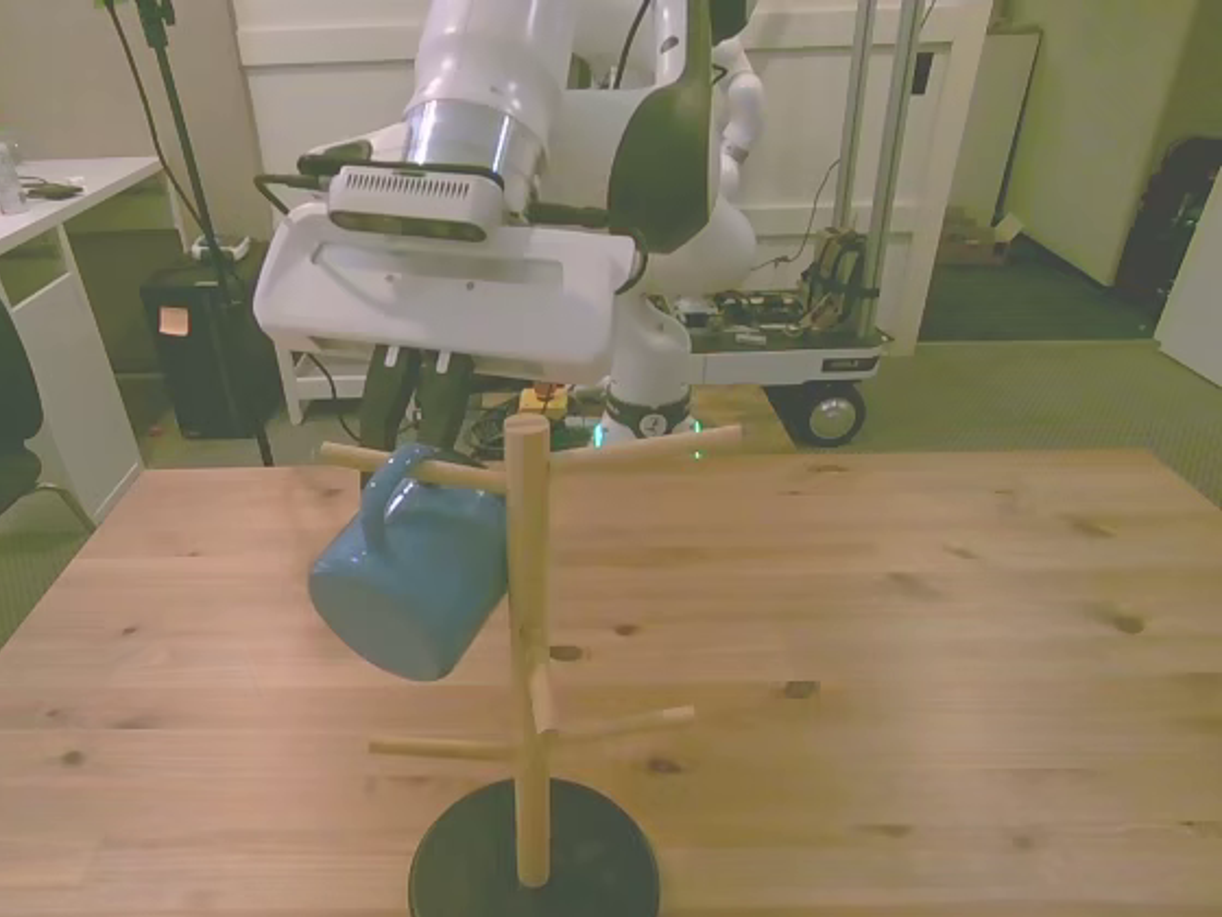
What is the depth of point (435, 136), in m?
0.45
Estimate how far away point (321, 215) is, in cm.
47.3
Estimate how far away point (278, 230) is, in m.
0.47
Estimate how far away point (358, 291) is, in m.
0.46
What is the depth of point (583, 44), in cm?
67.7
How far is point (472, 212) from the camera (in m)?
0.46
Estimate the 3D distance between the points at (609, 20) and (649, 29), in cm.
3.9
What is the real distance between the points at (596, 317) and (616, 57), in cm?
35.0
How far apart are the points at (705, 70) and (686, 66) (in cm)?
1.3
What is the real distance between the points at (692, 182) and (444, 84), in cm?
16.0
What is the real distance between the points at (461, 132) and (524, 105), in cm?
4.3
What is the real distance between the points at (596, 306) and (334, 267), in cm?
14.8
